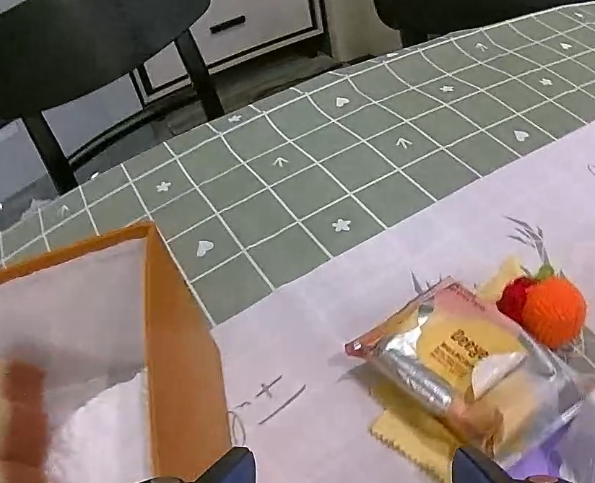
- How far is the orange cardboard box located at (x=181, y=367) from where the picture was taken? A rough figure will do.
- 249 millimeters
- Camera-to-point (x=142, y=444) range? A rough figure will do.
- 264 millimeters
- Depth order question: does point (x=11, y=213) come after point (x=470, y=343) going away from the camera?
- Yes
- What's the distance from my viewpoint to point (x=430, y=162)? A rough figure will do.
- 437 millimeters
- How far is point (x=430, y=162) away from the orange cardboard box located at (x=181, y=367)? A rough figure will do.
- 280 millimeters
